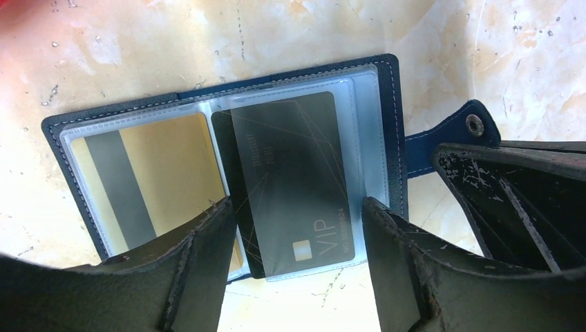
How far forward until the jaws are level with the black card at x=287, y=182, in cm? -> 0.8
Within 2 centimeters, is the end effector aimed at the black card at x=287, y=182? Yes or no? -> yes
